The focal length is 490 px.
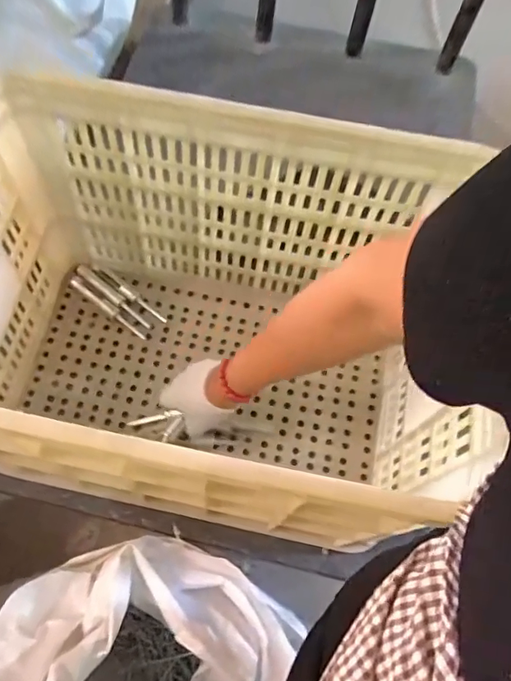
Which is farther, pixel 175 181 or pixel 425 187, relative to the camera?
pixel 175 181

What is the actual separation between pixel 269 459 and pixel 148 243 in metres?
0.336

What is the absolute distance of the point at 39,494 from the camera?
0.589m

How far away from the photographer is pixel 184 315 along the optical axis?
0.724 metres

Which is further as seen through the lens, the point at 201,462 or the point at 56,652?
the point at 56,652

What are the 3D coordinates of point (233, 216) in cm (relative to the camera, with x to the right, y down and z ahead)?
(-3.0, -14.2, 61.8)

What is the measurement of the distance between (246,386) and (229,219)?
221mm

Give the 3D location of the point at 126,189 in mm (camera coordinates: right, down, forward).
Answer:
(-158, -175, 611)

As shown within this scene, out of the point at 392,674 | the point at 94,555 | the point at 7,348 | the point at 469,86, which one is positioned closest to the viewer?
the point at 392,674

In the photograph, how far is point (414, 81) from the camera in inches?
41.18

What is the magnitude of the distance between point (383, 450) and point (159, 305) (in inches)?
14.56

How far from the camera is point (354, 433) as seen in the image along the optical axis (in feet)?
2.166

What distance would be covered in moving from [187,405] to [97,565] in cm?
22.0

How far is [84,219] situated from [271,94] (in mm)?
583

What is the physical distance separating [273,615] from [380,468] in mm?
227

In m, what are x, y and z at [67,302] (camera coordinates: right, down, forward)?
(-0.275, -0.051, 0.709)

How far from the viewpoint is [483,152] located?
0.511 m

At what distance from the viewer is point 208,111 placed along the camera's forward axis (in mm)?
516

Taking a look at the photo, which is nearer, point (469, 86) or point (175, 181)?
point (175, 181)

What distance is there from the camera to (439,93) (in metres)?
1.090

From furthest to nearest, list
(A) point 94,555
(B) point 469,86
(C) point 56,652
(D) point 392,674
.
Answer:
(B) point 469,86
(A) point 94,555
(C) point 56,652
(D) point 392,674

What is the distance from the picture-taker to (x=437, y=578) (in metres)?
0.293

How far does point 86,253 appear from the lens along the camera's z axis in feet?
2.376
